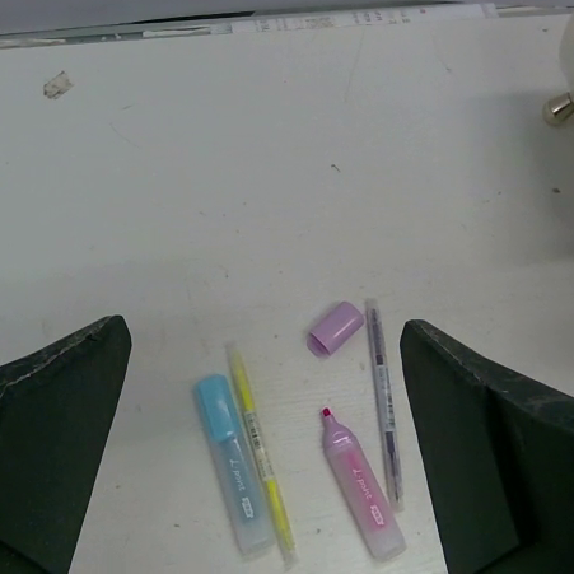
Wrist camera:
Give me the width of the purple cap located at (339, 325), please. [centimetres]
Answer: 2.4 cm
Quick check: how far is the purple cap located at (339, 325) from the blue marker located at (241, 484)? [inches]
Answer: 5.2 in
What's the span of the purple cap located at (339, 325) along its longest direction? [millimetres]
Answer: 47 mm
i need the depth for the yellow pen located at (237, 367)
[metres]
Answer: 0.372 m
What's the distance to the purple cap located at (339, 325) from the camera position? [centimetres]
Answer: 37.5 cm
